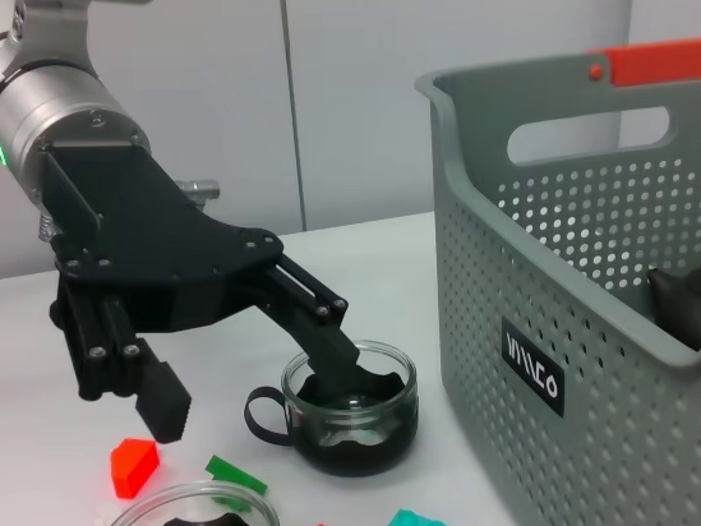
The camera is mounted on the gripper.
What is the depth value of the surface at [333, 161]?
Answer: Somewhere near 29.9 inches.
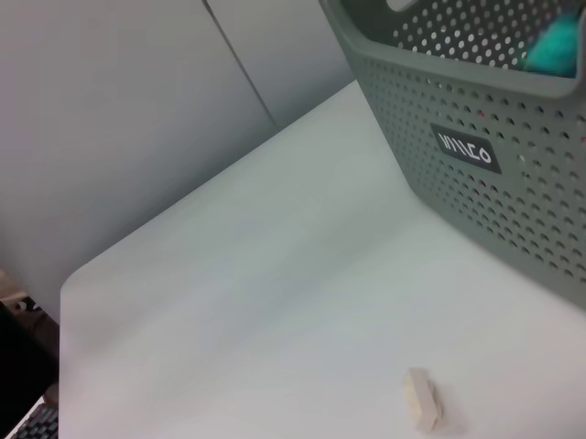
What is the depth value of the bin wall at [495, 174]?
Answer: Somewhere near 11.5 inches.
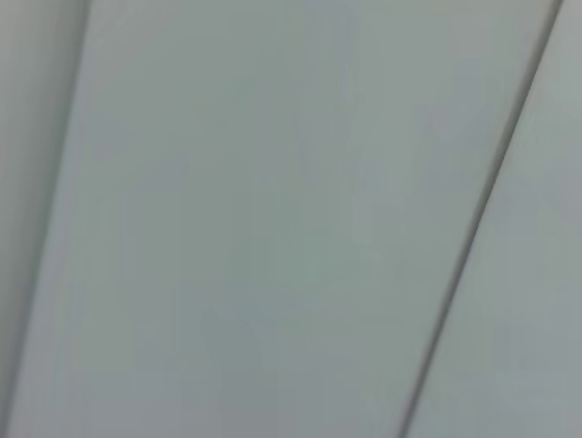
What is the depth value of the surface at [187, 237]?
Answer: Somewhere near 19.4 inches.
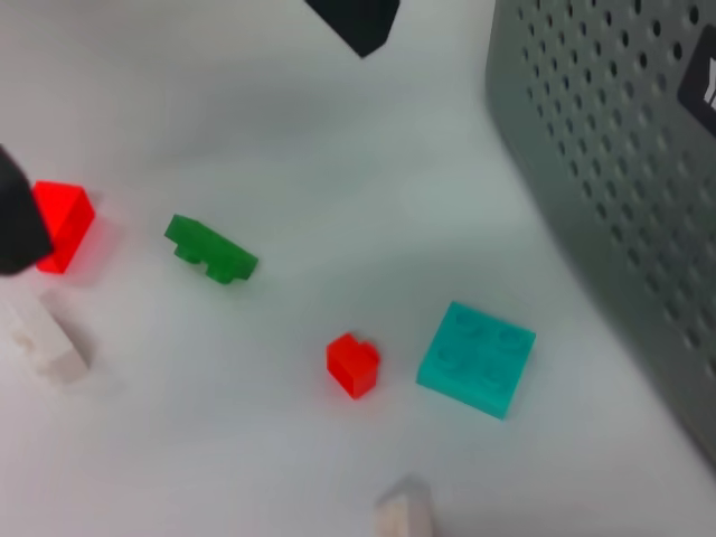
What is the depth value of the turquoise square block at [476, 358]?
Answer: Somewhere near 8.9 inches.
